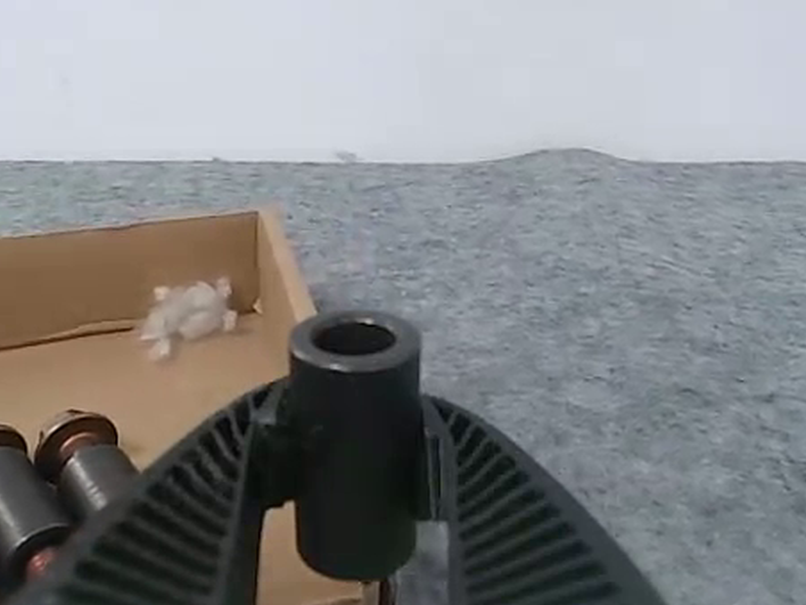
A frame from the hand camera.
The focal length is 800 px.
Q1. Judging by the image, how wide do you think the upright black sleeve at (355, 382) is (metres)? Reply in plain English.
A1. The true width of the upright black sleeve at (355, 382) is 0.018 m.

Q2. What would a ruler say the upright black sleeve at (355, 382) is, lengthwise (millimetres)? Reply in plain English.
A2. Measured end to end, the upright black sleeve at (355, 382) is approximately 40 mm.

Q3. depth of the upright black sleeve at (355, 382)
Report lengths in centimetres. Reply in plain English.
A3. The upright black sleeve at (355, 382) sits 10.9 cm from the camera.

